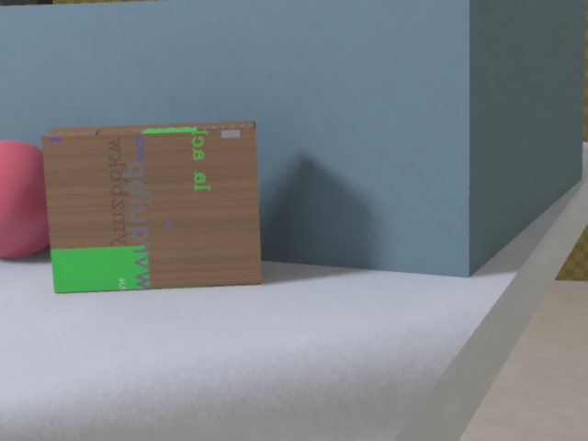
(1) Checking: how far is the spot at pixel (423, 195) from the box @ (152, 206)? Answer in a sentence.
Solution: Taking depth into account, the spot at pixel (423, 195) and the box @ (152, 206) are 0.114 m apart.
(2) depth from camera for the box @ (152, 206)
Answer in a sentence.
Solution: Relative to the camera, the box @ (152, 206) sits at a depth of 0.437 m.
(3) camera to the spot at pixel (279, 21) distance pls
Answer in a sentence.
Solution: The camera sees the spot at pixel (279, 21) at a depth of 0.461 m.
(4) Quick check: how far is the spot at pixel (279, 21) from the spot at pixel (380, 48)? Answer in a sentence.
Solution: The vector from the spot at pixel (279, 21) to the spot at pixel (380, 48) has a length of 0.049 m.
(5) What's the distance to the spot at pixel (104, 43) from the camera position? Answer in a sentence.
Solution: The distance between the lens and the spot at pixel (104, 43) is 0.502 m.
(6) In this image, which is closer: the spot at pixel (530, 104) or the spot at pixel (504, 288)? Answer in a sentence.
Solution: In the depth comparison of the spot at pixel (530, 104) and the spot at pixel (504, 288), the closer one is the spot at pixel (504, 288).
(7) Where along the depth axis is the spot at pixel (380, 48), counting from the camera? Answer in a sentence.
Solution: From the lens, the spot at pixel (380, 48) is about 0.443 m away.
